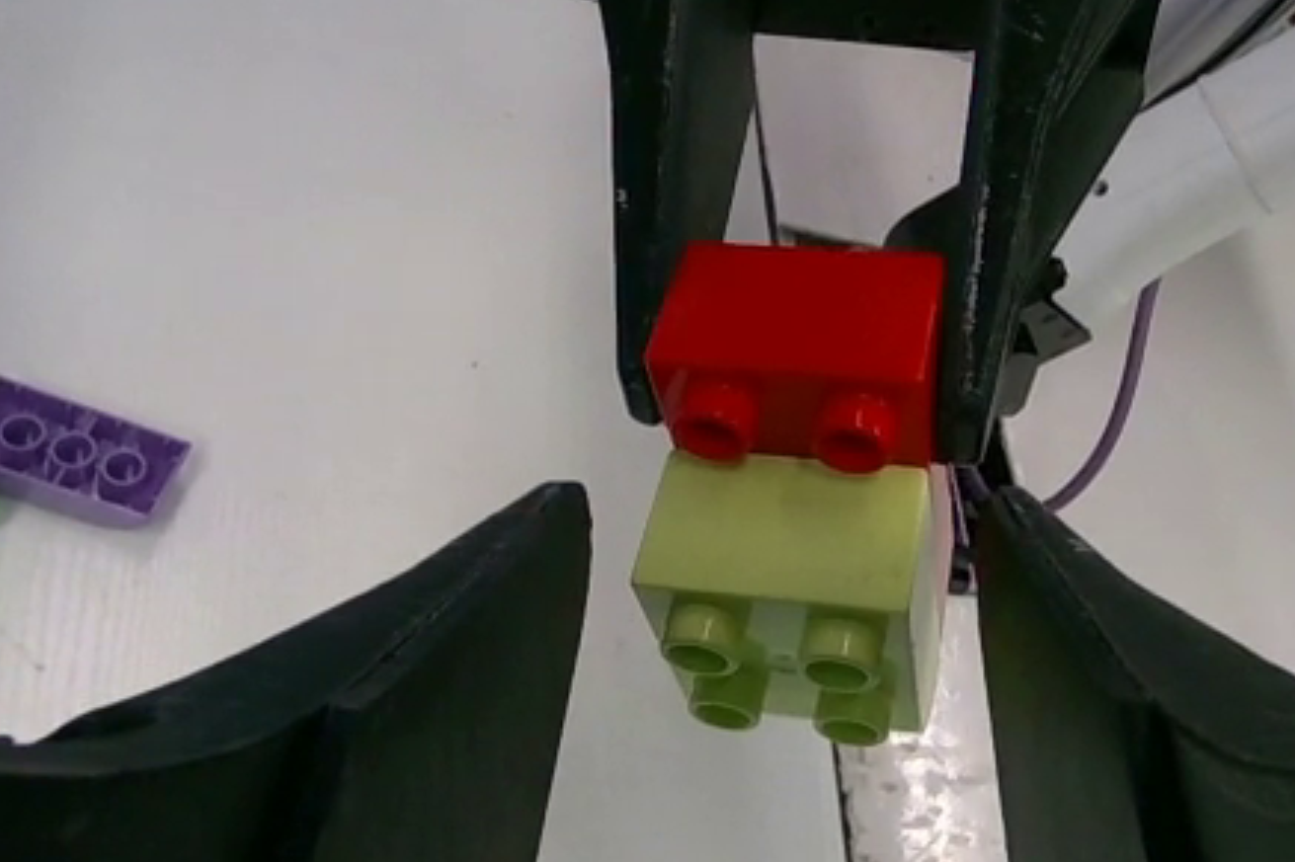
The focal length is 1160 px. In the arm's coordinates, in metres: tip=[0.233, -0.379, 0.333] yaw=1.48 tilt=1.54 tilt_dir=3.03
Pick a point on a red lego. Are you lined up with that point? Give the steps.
Red lego: pixel (792, 351)
Where the gripper would land if it went straight down: (775, 508)
Offset right in the image ≈ -0.012 m
Offset up in the image ≈ 0.001 m
Image right, in the arm's axes = (cos(yaw), sin(yaw)) = (cos(1.48), sin(1.48)) = (0.091, 0.996)
Image up, in the arm's axes = (-sin(yaw), cos(yaw)) = (-0.996, 0.091)
Move = offset right × image right + offset up × image up = -0.012 × (0.091, 0.996) + 0.001 × (-0.996, 0.091) = (-0.002, -0.012) m
New position = tip + move = (0.233, -0.379) + (-0.002, -0.012) = (0.231, -0.391) m
Length of the move = √((-0.002)² + (-0.012)²) = 0.012 m
Lined up (within 0.02 m)? 0.012 < 0.02, so yes
